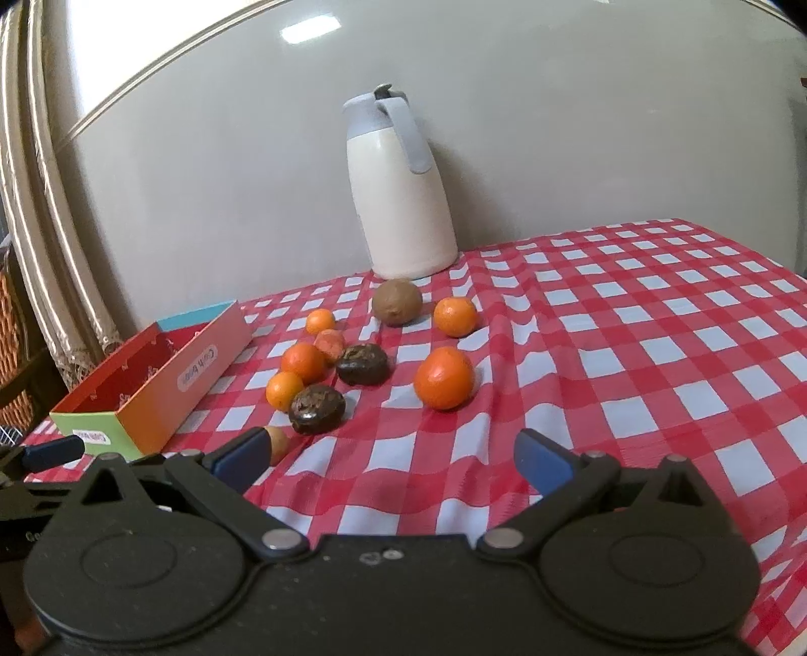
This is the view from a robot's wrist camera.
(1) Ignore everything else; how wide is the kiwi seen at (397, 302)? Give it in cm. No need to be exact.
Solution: 5 cm
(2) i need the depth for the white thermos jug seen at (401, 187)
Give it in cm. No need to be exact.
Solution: 44 cm
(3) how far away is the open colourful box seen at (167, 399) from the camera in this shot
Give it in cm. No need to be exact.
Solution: 30 cm
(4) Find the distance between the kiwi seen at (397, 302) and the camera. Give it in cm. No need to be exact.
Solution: 36 cm
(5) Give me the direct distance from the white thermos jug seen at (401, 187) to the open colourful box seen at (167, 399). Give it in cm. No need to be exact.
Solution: 36 cm
